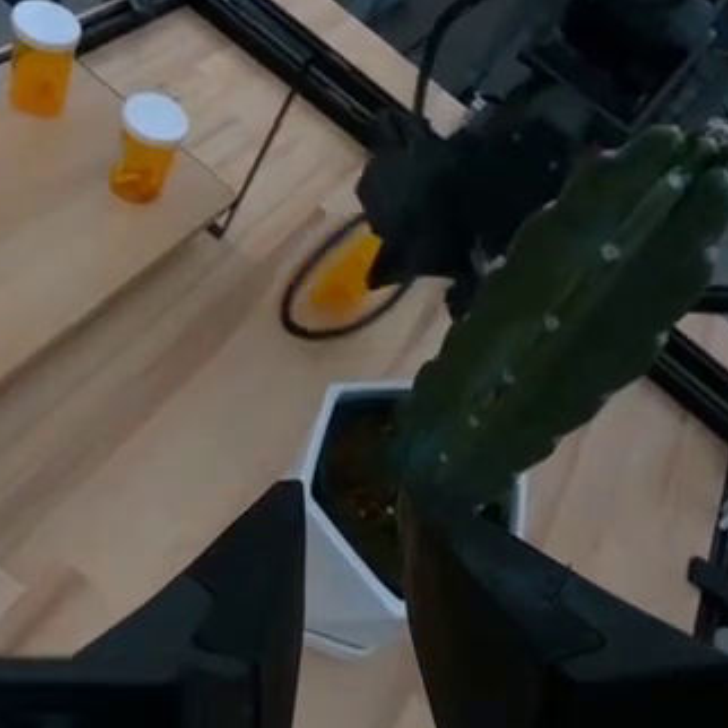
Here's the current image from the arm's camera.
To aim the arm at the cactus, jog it 3.6 inches right and 0.1 inches up.
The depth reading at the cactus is 9.8 inches.
